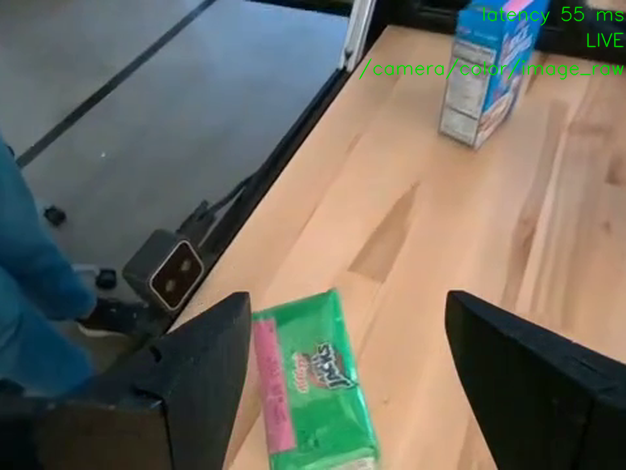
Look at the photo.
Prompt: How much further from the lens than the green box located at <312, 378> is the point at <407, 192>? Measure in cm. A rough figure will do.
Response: 21

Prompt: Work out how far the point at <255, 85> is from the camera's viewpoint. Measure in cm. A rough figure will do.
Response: 190

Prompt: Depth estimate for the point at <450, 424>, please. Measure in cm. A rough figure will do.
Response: 27

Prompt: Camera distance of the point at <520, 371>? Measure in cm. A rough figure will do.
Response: 7

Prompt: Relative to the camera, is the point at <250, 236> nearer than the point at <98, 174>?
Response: Yes

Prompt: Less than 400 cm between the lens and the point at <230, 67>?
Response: Yes

